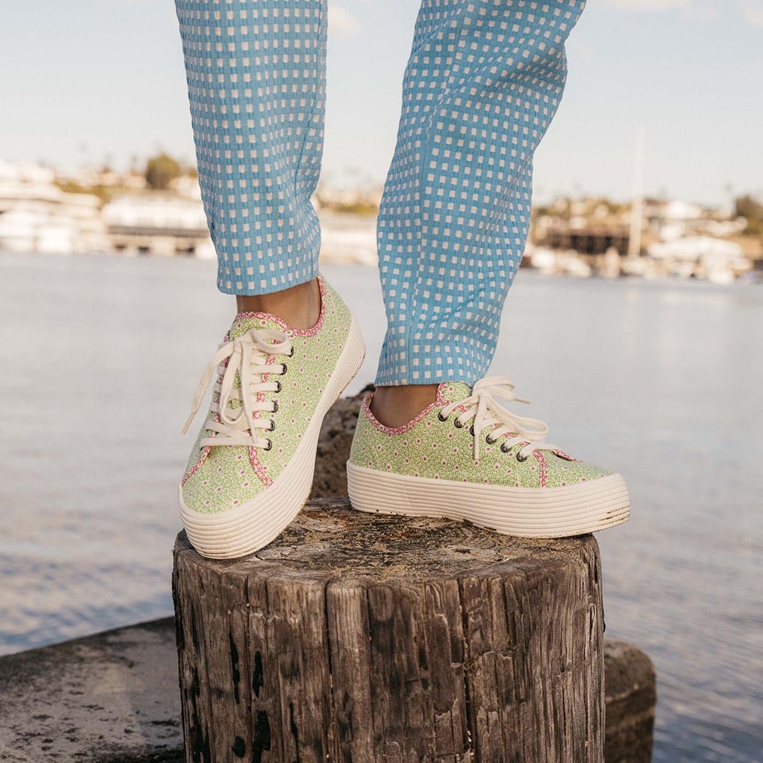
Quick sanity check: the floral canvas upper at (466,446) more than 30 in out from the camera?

yes

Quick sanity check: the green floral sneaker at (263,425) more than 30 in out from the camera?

yes

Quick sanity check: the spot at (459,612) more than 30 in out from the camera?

yes

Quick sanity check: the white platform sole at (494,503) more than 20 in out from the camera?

yes

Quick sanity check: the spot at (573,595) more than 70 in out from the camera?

no

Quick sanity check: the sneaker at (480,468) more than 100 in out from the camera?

no

